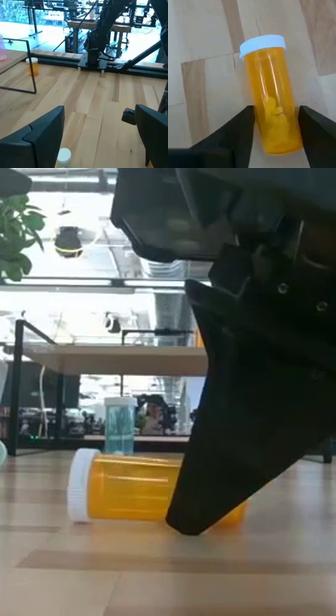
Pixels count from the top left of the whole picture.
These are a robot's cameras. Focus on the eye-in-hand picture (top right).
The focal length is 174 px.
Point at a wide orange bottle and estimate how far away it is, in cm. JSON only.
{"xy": [271, 91], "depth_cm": 9.0}
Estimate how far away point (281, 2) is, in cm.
10.1
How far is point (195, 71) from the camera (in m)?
0.10
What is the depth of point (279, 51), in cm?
9.3
